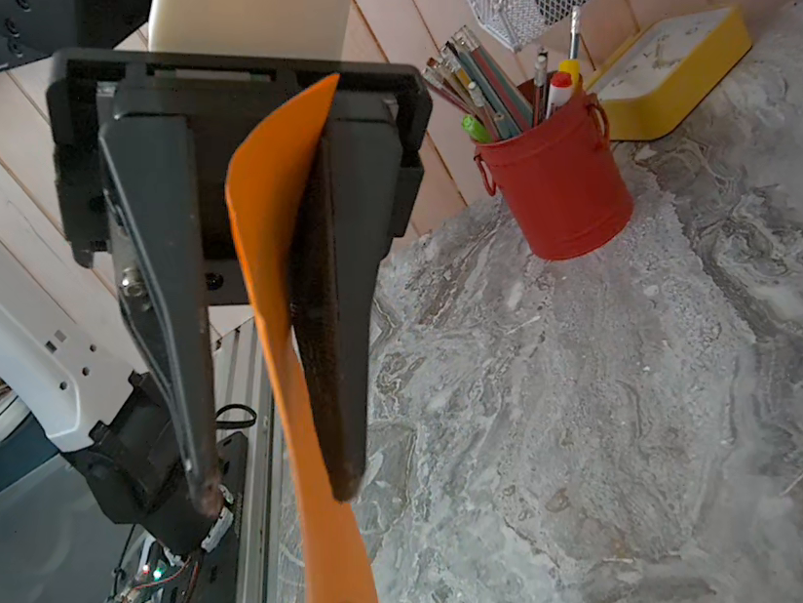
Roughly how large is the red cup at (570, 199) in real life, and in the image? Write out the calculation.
Actual span ~ 11.3 cm
Endpoints: (533, 128), (597, 248)
Span in pixels = sqrt((597 - 533)**2 + (248 - 128)**2) = 136 px
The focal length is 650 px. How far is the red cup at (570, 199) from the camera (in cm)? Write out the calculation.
Depth = focal length * actual span / span in pixels = 650 * 11.3 / 136 = 54.0 cm
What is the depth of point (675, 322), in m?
0.437
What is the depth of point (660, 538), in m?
0.341
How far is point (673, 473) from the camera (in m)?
0.361
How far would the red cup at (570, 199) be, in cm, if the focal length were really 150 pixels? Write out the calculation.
Depth = focal length * actual span / span in pixels = 150 * 11.3 / 136 = 12.5 cm
